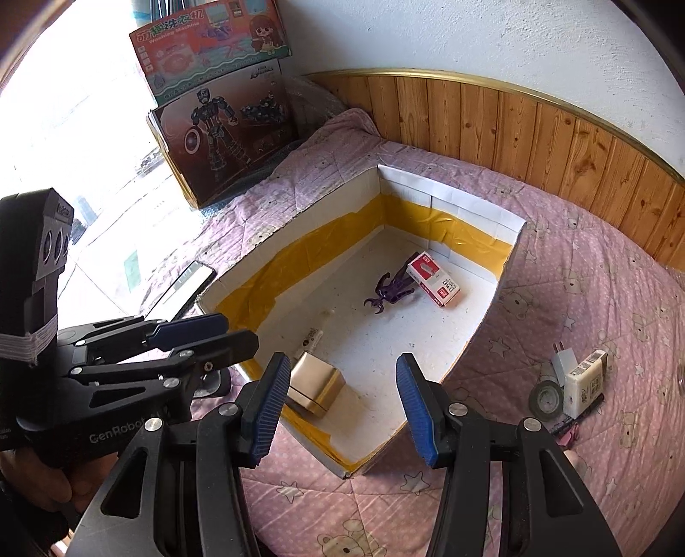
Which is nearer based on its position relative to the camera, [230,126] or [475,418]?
[475,418]

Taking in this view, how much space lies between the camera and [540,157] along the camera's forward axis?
404 mm

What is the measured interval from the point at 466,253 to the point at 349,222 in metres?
0.171

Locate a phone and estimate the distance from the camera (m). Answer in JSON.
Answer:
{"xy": [182, 289], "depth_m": 0.434}

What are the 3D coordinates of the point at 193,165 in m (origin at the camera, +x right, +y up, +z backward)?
(-0.397, 0.334, -0.565)

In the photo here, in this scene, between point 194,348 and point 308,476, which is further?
point 308,476

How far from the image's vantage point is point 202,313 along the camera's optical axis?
0.769 feet

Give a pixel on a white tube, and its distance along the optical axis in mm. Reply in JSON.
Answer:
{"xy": [311, 339], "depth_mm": 321}

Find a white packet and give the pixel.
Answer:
[586, 382]

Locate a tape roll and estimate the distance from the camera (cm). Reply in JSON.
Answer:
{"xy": [546, 399], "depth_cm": 22.0}

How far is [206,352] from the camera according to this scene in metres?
0.120

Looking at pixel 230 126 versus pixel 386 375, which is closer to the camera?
pixel 386 375

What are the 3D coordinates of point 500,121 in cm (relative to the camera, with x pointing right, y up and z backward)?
(35.2, 37.6, -41.8)

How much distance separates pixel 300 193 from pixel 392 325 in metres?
0.388

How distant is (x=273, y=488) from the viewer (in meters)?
0.219

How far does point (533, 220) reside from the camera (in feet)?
1.305

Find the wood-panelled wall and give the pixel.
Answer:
(557, 142)

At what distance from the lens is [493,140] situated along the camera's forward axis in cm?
46.5

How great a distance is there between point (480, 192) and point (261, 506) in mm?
637

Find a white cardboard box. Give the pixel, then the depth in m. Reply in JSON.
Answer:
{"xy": [450, 195], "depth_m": 0.292}

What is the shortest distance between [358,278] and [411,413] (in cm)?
29.7

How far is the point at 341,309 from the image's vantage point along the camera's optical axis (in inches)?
13.83

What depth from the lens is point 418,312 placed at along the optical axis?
327mm
